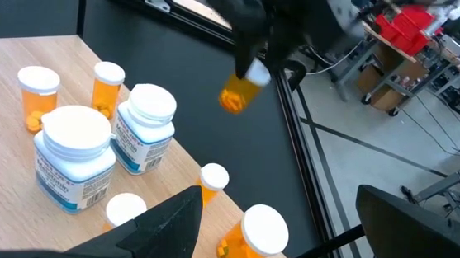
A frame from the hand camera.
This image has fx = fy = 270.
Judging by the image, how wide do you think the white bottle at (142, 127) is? I'd estimate 5.4 cm.
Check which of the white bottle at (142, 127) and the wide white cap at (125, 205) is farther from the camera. Farther: the white bottle
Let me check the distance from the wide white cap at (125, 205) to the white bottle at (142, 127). It's about 7.5 cm.
